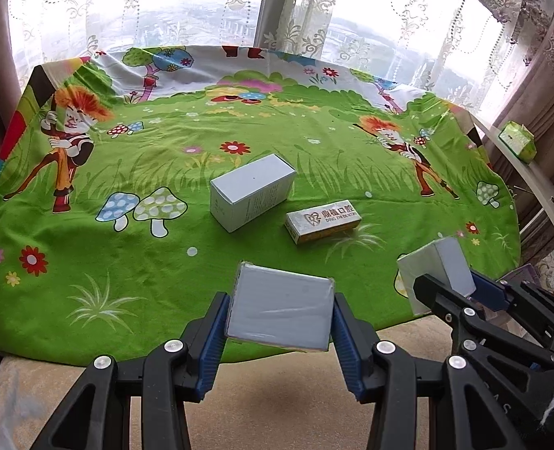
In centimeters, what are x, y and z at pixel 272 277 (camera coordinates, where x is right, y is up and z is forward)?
(-0.2, -2.2, 10.6)

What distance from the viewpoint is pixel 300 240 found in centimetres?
24.1

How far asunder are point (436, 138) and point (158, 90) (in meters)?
0.62

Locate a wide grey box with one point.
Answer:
(281,309)

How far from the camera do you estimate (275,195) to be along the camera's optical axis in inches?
10.08

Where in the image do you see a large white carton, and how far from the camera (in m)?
(250, 197), 0.223 m

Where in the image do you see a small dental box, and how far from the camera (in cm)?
(324, 221), 25.0 cm

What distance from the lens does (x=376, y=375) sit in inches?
2.53

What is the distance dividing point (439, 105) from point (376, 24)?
11.24 inches

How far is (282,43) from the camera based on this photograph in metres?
0.54

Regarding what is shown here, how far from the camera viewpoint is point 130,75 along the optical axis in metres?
0.40

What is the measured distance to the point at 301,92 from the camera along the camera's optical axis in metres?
0.52

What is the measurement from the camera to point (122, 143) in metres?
0.30

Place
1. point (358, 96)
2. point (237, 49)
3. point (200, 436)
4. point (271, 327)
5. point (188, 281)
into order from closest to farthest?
point (271, 327) < point (200, 436) < point (188, 281) < point (237, 49) < point (358, 96)

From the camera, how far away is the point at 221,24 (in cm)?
46.6

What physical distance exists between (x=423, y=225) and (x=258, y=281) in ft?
0.96

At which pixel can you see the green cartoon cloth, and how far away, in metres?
(324,145), 0.377 metres

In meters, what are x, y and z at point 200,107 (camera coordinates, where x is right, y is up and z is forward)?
(-0.136, 0.211, 0.402)

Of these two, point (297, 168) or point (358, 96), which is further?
point (358, 96)

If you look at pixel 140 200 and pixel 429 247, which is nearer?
pixel 429 247

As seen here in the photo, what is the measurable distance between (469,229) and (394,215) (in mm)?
168
